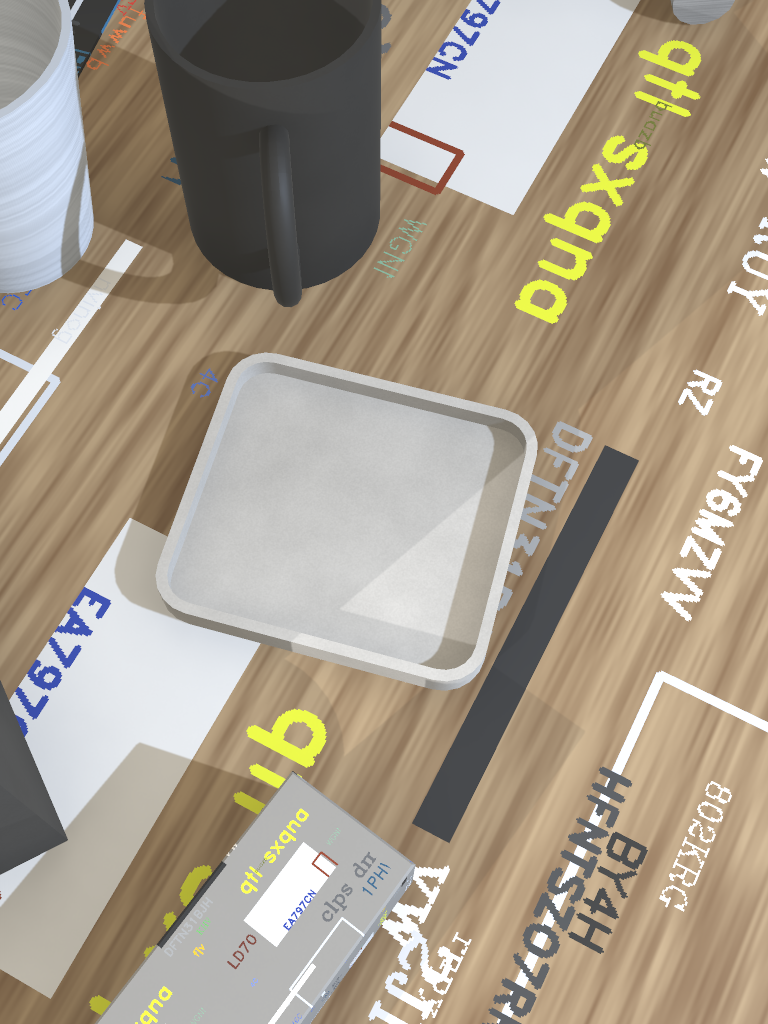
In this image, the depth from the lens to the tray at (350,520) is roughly 47 cm.
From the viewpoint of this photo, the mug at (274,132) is 42 cm away.
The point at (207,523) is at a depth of 47 cm.
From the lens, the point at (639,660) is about 45 cm away.
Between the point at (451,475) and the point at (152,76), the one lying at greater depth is the point at (152,76).
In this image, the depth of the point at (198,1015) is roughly 37 cm.
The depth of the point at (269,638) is 44 cm.
